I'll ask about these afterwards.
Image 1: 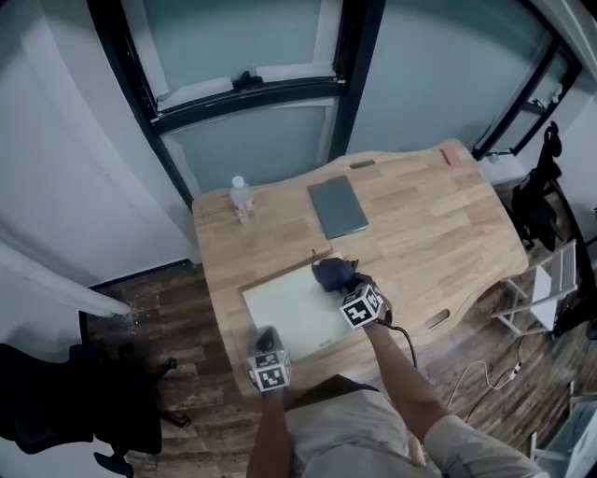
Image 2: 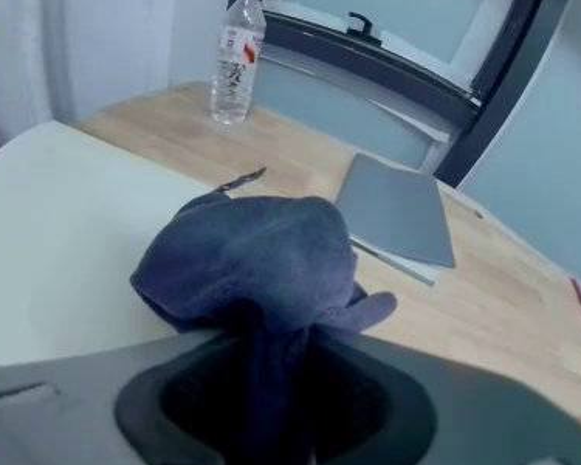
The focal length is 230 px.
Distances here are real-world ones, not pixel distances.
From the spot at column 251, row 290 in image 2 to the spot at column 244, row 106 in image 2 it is 358 mm.
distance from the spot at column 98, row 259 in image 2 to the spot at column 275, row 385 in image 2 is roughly 114 mm
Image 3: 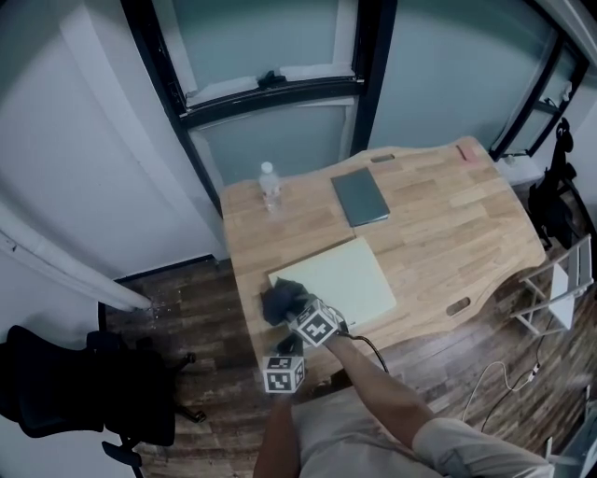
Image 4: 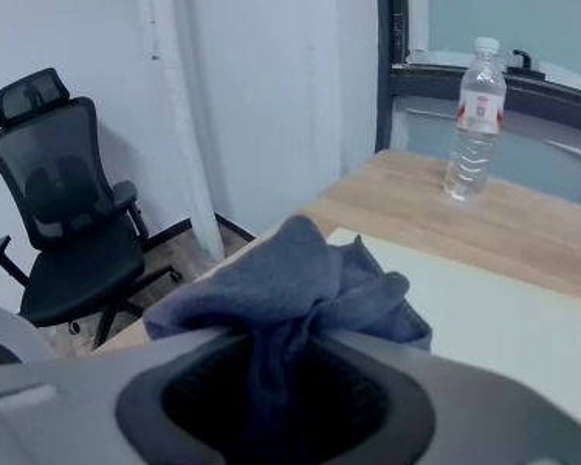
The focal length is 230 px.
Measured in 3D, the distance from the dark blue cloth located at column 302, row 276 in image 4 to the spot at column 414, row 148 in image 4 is 914 mm.
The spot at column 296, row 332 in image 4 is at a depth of 99 mm.
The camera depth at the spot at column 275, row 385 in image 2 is 98 mm.
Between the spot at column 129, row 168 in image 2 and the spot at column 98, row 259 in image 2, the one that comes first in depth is the spot at column 98, row 259 in image 2.
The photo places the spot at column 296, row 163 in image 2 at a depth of 346 mm.
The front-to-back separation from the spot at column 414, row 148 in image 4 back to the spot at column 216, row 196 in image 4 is 650 mm.
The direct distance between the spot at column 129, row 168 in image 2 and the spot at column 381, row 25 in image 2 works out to 845 mm.
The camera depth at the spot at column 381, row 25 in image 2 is 560 mm.
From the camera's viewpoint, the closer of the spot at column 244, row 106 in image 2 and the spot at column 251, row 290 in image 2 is the spot at column 251, row 290 in image 2.
